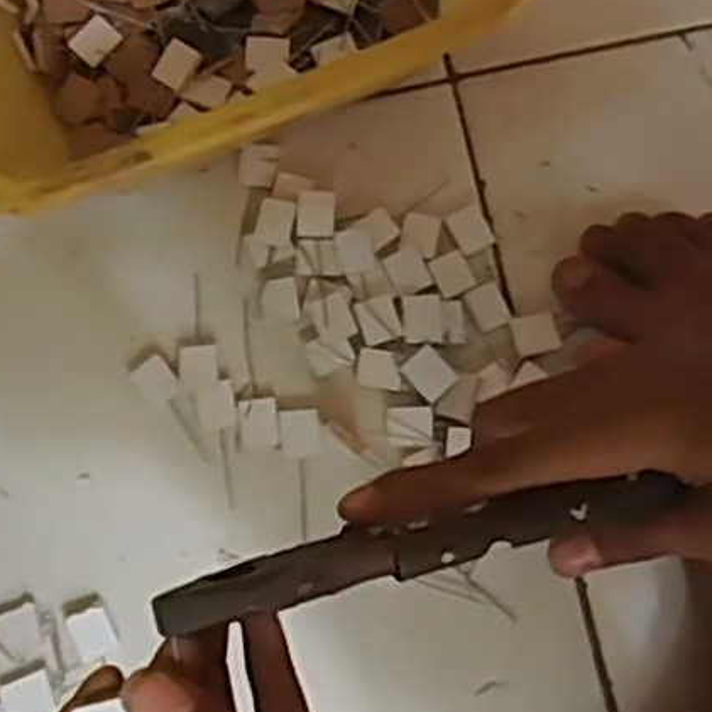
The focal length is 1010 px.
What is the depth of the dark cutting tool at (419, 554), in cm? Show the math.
Opposite edges: (151, 615), (669, 479)
Real size across the view ≈ 16.3 cm
Apparent size = √((669 − 151)² + (615 − 479)²) = 536 px
Depth = focal length × real size / apparent size = 1010 × 16.3 / 536 = 30.7 cm
